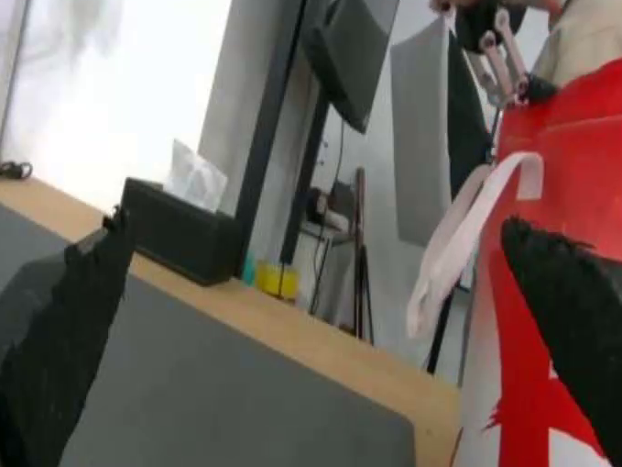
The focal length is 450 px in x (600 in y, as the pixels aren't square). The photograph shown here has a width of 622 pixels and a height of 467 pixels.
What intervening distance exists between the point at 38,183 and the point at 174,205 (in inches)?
18.58

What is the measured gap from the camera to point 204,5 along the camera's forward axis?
3.186ft

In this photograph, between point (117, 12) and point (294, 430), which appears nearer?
point (294, 430)

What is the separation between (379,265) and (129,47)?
8.137 feet

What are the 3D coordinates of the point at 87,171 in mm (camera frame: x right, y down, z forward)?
(-540, -112, 1038)

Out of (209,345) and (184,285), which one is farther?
(184,285)

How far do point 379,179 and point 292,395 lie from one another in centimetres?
280.0

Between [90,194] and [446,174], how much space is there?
1.324 meters

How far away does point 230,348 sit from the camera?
0.580 meters

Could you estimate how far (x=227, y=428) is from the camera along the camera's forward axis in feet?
1.372

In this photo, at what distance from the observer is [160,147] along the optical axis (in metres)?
0.995

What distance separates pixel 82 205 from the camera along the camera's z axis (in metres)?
1.001

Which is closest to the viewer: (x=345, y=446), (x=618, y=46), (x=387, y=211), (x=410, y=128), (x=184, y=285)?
(x=345, y=446)

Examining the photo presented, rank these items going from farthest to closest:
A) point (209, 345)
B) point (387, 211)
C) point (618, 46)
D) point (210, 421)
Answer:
point (387, 211) > point (618, 46) > point (209, 345) > point (210, 421)

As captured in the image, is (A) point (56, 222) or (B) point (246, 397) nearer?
(B) point (246, 397)

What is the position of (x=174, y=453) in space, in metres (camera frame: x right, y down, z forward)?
(-0.112, 0.135, 0.357)

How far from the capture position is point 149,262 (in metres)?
0.779

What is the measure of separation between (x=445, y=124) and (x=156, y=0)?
1178mm

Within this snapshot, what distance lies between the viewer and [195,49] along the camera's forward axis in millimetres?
976

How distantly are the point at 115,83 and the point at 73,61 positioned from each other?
0.130 m

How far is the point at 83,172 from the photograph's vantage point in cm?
104.1

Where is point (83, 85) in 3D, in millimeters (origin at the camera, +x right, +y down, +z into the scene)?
(-552, -268, 1041)

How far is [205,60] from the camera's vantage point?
97.2cm
